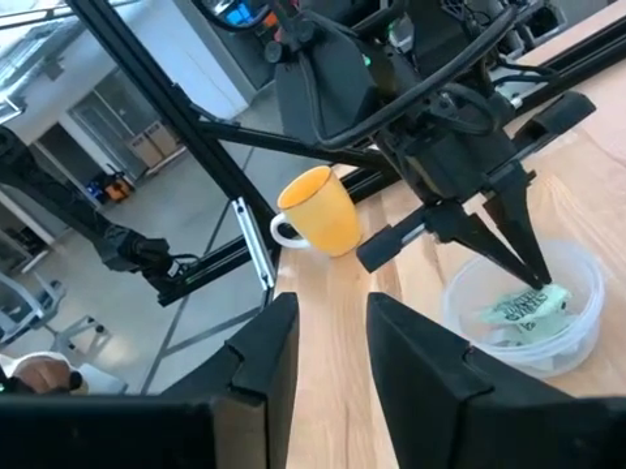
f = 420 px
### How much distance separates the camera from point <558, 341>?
0.266 m

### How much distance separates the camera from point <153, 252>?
0.718 m

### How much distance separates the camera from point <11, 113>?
4.704 m

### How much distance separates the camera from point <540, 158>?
0.487 m

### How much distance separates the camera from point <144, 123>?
5.005 m

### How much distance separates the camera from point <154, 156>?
5.181 m

